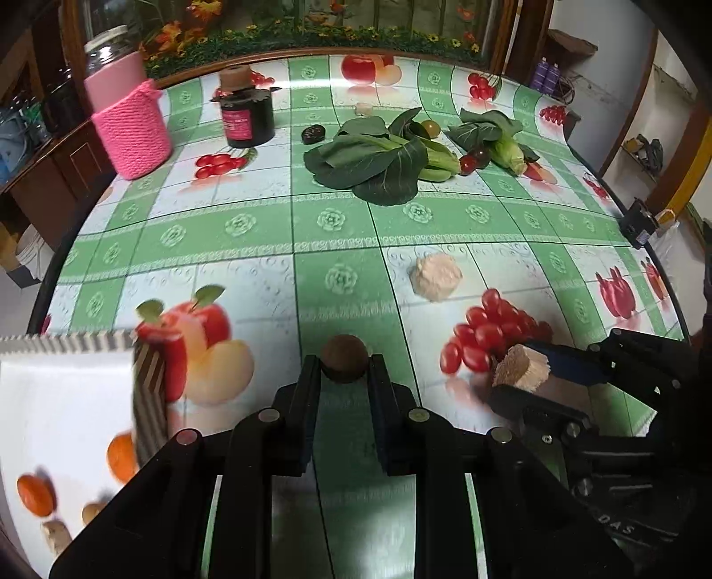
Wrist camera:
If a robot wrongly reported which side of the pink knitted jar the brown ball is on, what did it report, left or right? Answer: left
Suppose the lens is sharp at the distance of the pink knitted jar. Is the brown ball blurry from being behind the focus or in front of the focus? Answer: in front of the focus
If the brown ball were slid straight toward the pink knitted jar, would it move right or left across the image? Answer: left
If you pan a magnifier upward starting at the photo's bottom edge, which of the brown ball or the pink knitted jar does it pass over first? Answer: the brown ball
